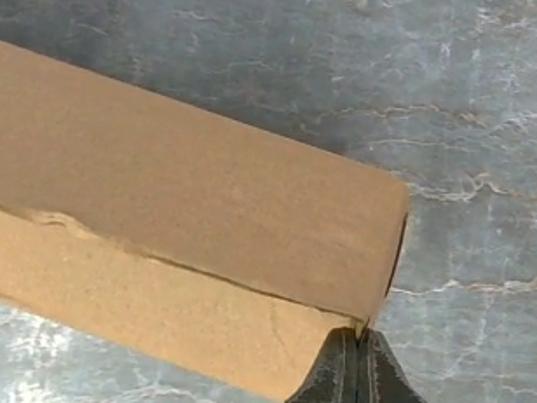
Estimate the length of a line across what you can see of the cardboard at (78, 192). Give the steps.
Physical span ~ 5.9 cm
Endpoints: (38, 312), (116, 83)
Span in pixels = sqrt((116 - 38)**2 + (312 - 83)**2) = 242 px
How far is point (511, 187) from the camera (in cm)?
27.4
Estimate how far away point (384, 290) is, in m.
0.144
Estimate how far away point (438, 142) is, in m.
0.269
